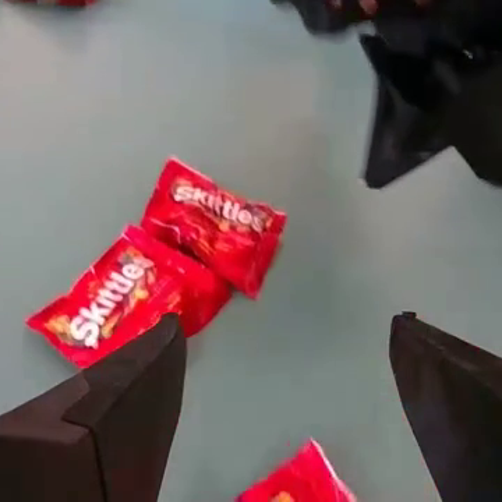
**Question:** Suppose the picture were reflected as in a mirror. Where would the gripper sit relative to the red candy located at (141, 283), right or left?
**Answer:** left

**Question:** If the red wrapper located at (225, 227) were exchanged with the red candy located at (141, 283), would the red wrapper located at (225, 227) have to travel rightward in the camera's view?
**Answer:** no

